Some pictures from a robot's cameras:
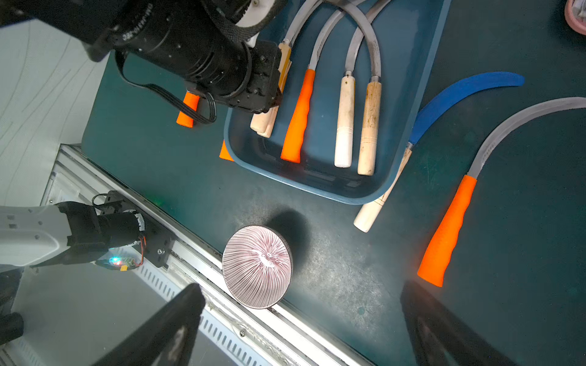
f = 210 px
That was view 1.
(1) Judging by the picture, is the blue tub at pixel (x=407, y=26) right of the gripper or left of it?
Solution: right
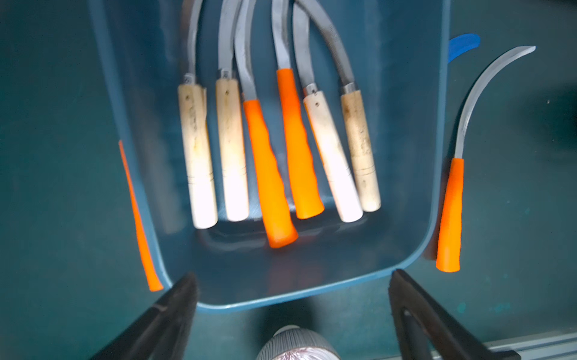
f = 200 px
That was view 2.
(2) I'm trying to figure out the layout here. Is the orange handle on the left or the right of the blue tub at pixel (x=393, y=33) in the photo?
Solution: left
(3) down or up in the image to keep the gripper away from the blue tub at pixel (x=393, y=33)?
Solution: down
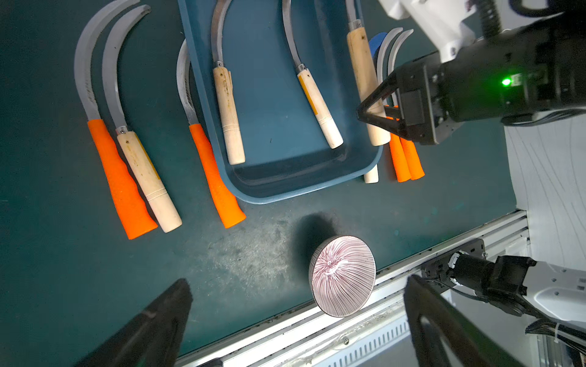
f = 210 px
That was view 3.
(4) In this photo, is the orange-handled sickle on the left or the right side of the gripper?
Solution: left
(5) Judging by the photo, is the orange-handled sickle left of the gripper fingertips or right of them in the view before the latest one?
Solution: right
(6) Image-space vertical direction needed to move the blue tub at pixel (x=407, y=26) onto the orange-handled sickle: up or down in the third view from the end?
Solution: down
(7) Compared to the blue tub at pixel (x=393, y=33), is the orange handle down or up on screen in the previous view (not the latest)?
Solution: down
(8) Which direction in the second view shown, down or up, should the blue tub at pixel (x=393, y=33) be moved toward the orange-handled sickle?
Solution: down
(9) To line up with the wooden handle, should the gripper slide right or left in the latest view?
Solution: left
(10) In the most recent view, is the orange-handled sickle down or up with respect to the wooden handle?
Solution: down
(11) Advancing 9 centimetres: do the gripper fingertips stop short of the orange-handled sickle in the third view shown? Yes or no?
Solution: yes
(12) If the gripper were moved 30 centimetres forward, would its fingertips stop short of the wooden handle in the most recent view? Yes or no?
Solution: no
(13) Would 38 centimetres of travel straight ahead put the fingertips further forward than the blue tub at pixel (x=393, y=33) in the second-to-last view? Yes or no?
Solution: yes
